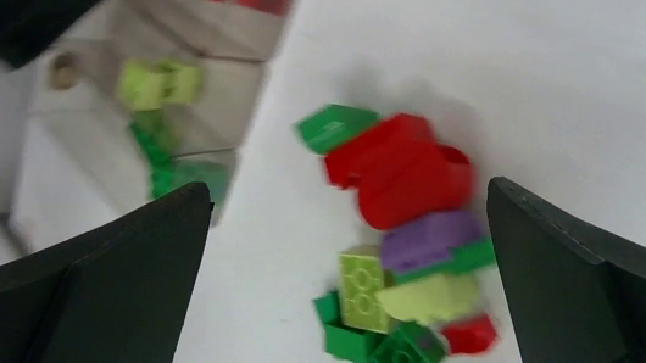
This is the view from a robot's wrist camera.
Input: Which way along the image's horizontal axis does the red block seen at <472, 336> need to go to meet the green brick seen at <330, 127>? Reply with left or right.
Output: left
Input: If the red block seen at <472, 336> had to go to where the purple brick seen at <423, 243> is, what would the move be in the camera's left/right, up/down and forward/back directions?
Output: left by 3.3 cm, then up by 6.3 cm, then back by 4.0 cm
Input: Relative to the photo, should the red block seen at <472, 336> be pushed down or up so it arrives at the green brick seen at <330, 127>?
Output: up
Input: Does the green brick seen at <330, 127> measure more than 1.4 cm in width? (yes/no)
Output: yes
